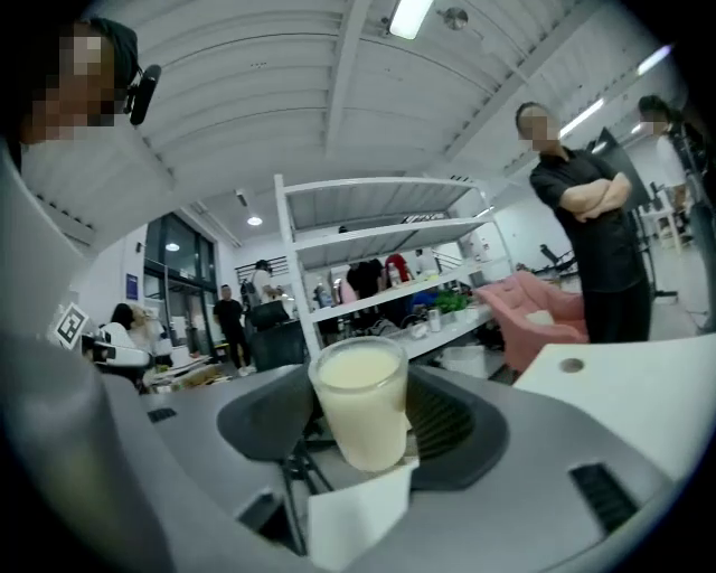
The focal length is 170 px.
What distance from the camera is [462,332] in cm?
105.7

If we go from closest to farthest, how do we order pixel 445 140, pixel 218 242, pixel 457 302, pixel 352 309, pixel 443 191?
pixel 352 309 → pixel 457 302 → pixel 443 191 → pixel 445 140 → pixel 218 242

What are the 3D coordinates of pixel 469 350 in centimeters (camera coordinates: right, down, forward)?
(89.2, 54.0, 115.4)

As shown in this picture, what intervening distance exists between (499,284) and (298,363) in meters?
1.616

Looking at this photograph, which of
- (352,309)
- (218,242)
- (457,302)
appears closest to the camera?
(352,309)

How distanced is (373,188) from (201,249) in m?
6.520

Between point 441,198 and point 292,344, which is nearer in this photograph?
point 292,344

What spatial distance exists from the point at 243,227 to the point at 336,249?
22.128 ft

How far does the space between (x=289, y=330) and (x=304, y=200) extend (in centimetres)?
99.6

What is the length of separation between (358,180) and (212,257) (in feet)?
22.372

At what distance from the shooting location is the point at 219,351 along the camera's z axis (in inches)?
157.89

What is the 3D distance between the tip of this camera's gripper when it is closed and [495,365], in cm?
166.8

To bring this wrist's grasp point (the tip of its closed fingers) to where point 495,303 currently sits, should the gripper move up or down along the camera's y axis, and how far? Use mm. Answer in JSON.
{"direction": "down", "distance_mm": 74}

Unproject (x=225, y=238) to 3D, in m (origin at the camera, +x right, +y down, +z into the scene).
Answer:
(-5.481, -1.851, 5.794)

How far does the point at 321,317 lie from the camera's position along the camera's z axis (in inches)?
34.58

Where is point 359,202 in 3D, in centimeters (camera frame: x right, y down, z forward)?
(1.5, -71.2, 138.0)

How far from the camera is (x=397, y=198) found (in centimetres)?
146.9

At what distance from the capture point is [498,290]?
0.989 meters

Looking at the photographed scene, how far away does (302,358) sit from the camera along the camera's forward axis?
116.2 cm

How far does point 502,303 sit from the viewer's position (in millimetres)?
864

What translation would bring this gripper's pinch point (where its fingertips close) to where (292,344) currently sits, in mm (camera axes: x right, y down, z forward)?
(-493, 410, 1091)

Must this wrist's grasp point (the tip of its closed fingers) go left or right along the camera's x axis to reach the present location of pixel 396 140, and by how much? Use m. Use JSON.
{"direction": "right", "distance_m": 0.515}

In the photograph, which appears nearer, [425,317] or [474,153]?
[425,317]

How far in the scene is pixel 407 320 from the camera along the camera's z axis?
5.851 feet

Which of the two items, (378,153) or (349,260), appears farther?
(378,153)

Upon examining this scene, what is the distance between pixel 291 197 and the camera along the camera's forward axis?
1.066 m

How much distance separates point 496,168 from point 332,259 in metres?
4.084
